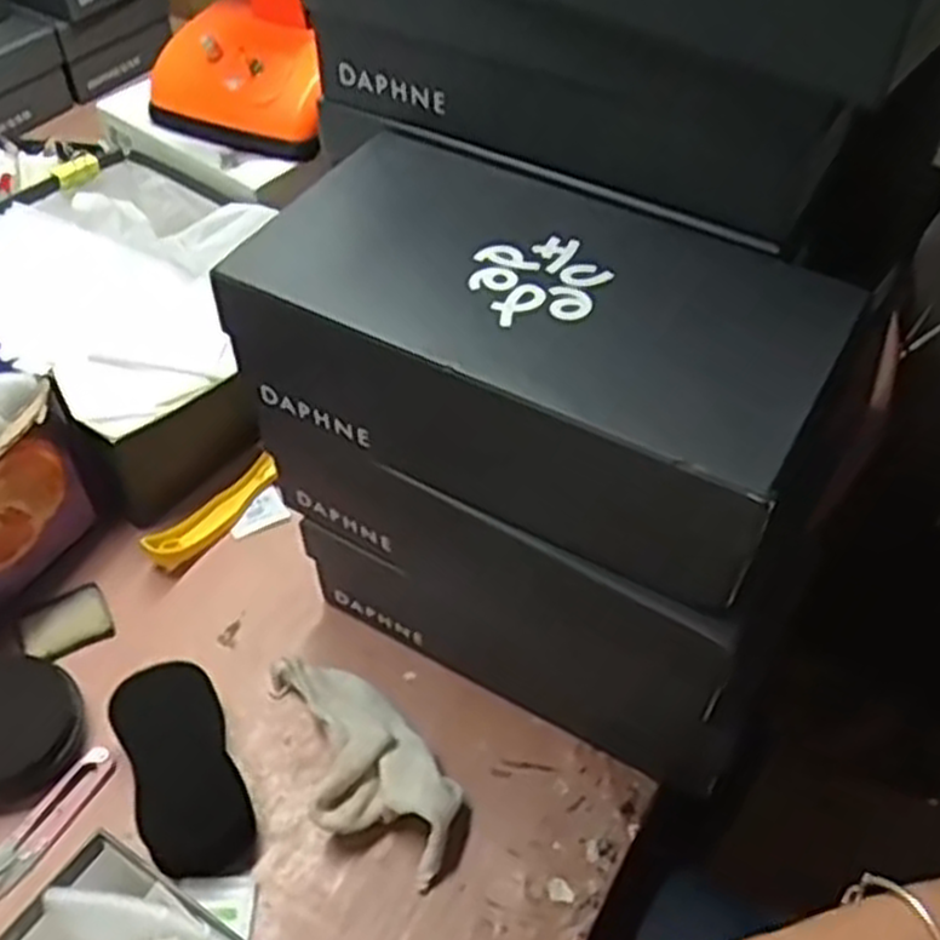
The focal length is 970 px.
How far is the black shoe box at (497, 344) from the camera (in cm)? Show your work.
Edges: (216, 269), (770, 513)
True span: about 32.5 cm
Apparent span = sqrt((770 - 216)^2 + (513 - 269)^2) = 605 px
Distance = focal length * true span / apparent span = 970 * 32.5 / 605 = 52.1 cm
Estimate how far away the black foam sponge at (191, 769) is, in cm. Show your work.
Edges: (154, 664), (214, 876)
True span: about 13.7 cm
Apparent span = sqrt((214 - 154)^2 + (876 - 664)^2) = 220 px
Distance = focal length * true span / apparent span = 970 * 13.7 / 220 = 60.4 cm
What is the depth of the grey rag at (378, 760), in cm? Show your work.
Edges: (271, 670), (442, 862)
True span: about 15.9 cm
Apparent span = sqrt((442 - 271)^2 + (862 - 670)^2) = 257 px
Distance = focal length * true span / apparent span = 970 * 15.9 / 257 = 60.0 cm
